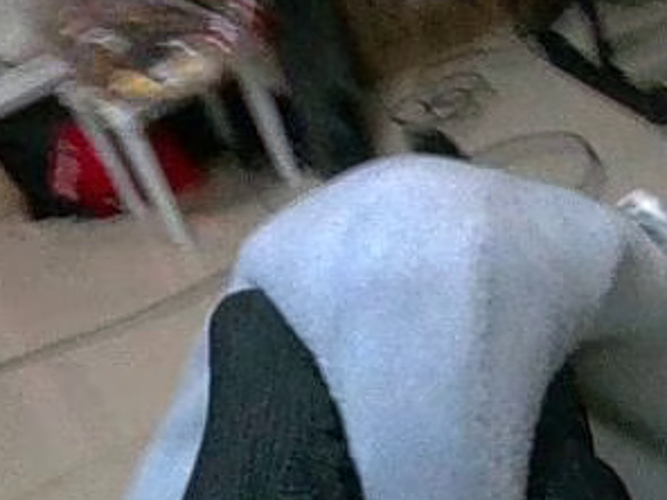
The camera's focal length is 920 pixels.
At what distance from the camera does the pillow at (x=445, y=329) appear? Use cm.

Relative to the camera, the pillow at (x=445, y=329) sits at a depth of 6.4 centimeters.

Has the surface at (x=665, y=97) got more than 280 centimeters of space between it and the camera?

No

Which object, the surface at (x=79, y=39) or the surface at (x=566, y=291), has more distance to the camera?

As for the surface at (x=79, y=39) and the surface at (x=566, y=291), the farther away is the surface at (x=79, y=39).

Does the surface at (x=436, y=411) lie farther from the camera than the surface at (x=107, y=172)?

No

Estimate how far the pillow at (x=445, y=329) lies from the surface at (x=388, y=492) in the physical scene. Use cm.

Measured in 3D, the distance from the surface at (x=388, y=492) to the pillow at (x=445, y=329) is 1.2 centimeters.

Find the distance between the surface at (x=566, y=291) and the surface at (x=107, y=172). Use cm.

The distance of the surface at (x=566, y=291) from the surface at (x=107, y=172) is about 144.7 centimeters.

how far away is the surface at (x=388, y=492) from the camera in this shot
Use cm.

Along the camera's viewing axis, the surface at (x=388, y=492) is 6.2 centimeters out.

